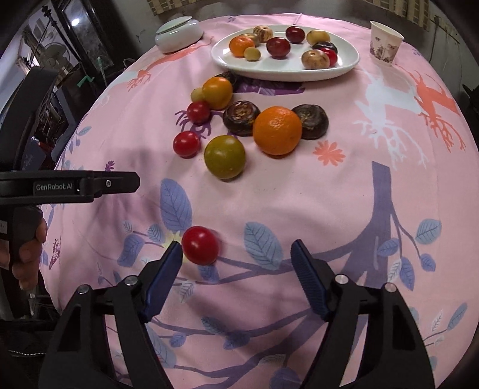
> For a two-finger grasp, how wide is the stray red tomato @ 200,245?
approx. 1.3 inches
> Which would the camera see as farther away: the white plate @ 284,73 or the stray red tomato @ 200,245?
the white plate
